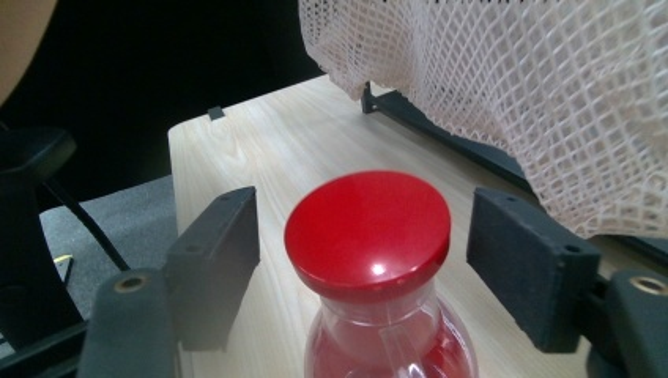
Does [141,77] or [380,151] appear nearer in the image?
[380,151]

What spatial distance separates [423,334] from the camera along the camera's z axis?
0.075 meters

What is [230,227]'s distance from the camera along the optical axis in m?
0.078

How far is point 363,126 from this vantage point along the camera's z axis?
0.396m

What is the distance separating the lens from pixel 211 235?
0.072 m

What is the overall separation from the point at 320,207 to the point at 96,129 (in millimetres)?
1427

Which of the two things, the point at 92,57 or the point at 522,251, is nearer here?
the point at 522,251

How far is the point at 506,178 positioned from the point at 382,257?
227 millimetres

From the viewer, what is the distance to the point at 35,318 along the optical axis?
0.349 meters

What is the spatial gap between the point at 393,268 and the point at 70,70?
1.384 m

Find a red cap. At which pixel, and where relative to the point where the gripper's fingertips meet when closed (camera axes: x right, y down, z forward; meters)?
(366, 229), offset (-0.001, 0.003, -0.029)

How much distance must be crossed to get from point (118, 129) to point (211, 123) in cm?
97.3

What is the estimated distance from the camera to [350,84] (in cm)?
26.3

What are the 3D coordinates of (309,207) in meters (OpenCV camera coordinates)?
(-0.005, 0.004, 0.077)

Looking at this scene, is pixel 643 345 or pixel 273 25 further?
pixel 273 25

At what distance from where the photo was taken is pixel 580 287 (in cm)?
6.8

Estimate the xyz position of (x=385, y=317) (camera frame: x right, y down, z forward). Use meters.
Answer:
(0.010, 0.025, 0.067)

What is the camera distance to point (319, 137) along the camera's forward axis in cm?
39.4
